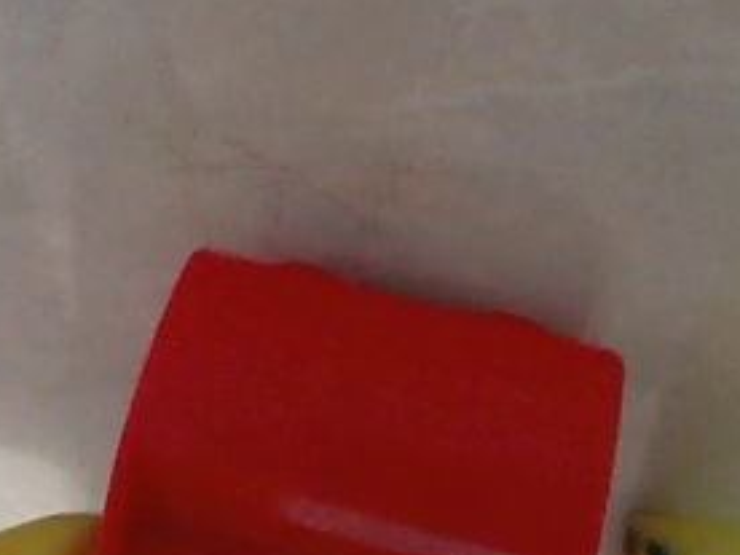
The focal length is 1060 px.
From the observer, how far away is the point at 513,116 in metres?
0.069

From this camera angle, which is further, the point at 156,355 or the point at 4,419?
the point at 4,419

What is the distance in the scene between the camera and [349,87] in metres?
0.070

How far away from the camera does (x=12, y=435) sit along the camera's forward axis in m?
0.104

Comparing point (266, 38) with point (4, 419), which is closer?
point (266, 38)

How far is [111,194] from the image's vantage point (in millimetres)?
81

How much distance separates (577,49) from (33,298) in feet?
0.170

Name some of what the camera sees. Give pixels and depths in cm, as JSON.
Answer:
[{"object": "red brick", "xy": [360, 542], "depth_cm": 7.2}]

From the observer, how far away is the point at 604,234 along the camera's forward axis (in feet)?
0.241

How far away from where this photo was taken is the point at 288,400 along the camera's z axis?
0.241 feet

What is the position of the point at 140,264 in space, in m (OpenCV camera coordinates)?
(-0.019, -0.001, 0.085)

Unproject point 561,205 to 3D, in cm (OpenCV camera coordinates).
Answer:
(1.3, -0.5, 7.3)

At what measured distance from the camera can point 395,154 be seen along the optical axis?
73mm

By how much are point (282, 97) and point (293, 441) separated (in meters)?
0.023

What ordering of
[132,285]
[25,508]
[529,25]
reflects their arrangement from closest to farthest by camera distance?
[529,25], [132,285], [25,508]

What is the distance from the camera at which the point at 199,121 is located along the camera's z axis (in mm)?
75

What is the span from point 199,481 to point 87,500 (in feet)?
0.129

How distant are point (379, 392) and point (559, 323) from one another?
0.051ft
